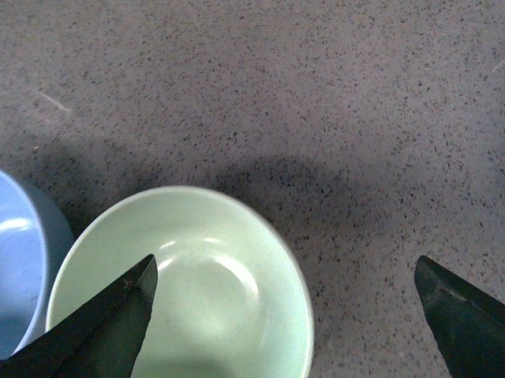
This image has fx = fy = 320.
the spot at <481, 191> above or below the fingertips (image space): above
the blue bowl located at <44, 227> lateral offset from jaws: left 11.3 centimeters
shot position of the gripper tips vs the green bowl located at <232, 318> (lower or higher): higher
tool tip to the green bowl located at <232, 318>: 10.3 centimeters
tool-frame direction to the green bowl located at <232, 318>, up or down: down
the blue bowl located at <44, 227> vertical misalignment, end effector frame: down 2.4 centimeters
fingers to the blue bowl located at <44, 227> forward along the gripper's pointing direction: 5.1 centimeters
